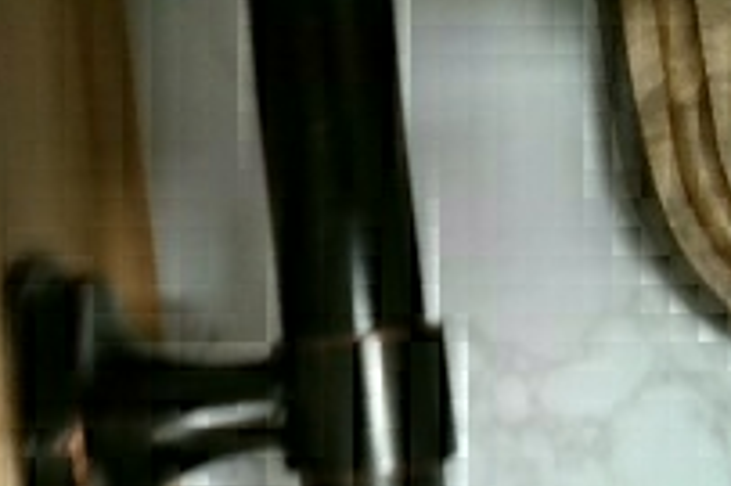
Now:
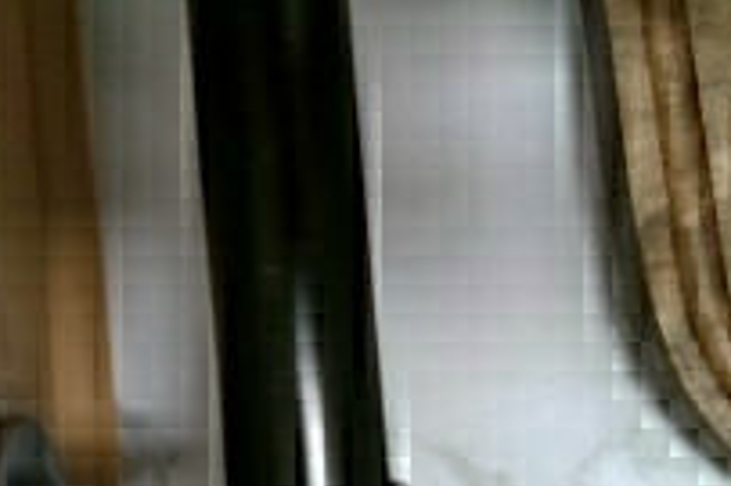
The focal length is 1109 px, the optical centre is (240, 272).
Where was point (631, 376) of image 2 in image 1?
[631, 256]
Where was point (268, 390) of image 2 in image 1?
[319, 236]
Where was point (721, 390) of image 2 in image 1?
[715, 250]
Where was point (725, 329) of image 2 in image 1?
[717, 195]
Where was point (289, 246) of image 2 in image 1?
[333, 107]
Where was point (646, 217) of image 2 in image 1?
[645, 93]
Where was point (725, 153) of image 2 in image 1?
[714, 33]
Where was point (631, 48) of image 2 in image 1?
out of view
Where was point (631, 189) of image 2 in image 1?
[629, 69]
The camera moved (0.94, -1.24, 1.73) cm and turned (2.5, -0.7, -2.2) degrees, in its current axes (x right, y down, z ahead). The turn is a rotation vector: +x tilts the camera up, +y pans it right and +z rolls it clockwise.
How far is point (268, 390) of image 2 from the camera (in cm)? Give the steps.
Match in image 1: (319, 236)
Lens distortion: small
Corrected for the turn = (319, 236) rotated by (-2.5, 0.7, 2.2) degrees = (333, 288)
Shift in y = 288 − 390 = -102 px
Pixels from centre = 288 − 272 = 16 px
Depth = (focal length × move down − pixels from centre × move ahead) / shift = (1109 × (-1.24) − 16 × 1.73) / (-102) = (-1375.16 − 27.68) / (-102) = -1402.84 / (-102) = 13.8 cm
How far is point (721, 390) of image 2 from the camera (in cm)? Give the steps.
Match in image 1: (715, 250)
Lens distortion: small
Corrected for the turn = (715, 250) rotated by (-2.5, 0.7, 2.2) degrees = (731, 317)
Shift in y = 317 − 390 = -73 px
Pixels from centre = 317 − 272 = 45 px
Depth = (focal length × move down − pixels from centre × move ahead) / shift = (1109 × (-1.24) − 45 × 1.73) / (-73) = (-1375.16 − 77.85) / (-73) = -1453.01 / (-73) = 19.9 cm
